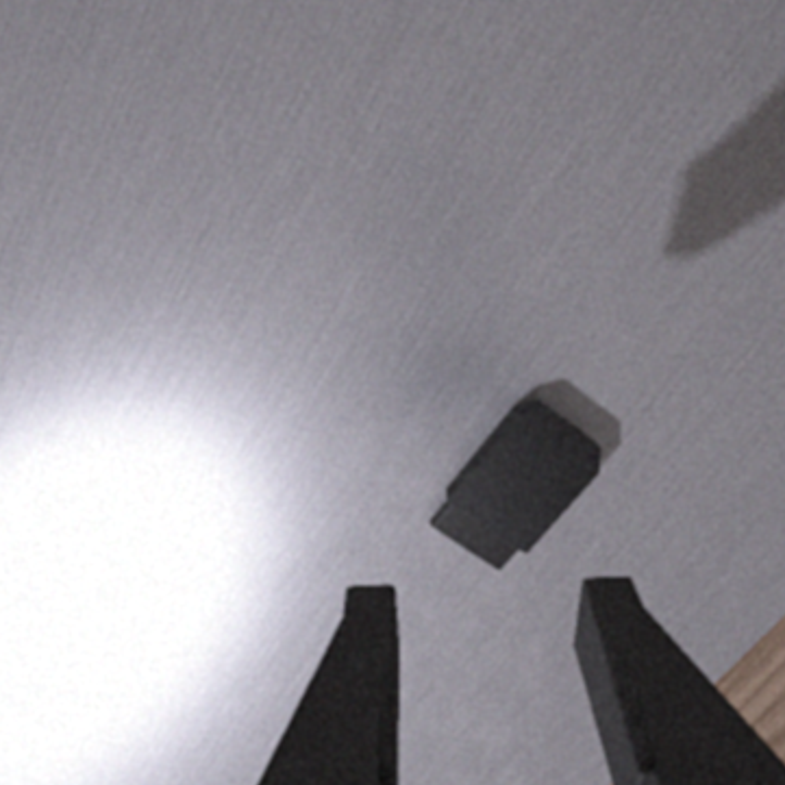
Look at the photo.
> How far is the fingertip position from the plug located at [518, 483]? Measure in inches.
Estimated at 2.8 inches.
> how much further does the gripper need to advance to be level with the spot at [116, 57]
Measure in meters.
0.097 meters or so.
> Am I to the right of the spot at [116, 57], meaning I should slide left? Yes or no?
yes
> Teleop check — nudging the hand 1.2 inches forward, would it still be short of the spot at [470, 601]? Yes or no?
yes
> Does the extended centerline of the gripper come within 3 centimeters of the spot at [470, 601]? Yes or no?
no
